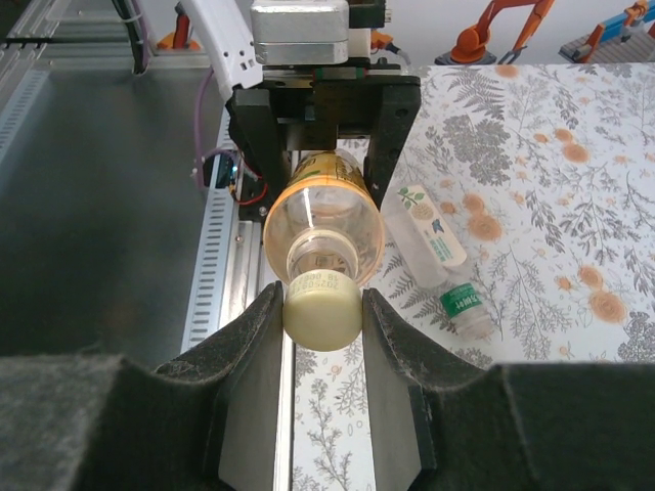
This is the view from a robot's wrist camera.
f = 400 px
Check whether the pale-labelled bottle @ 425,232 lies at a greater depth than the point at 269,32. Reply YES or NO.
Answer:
YES.
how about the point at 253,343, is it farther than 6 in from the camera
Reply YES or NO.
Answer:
NO.
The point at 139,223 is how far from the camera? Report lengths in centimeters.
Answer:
56.2 cm.
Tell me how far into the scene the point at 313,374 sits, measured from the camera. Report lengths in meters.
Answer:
0.449 m.
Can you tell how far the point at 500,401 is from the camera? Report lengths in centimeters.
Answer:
3.5 cm.
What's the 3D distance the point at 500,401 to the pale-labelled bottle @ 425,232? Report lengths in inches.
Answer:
17.7 in.
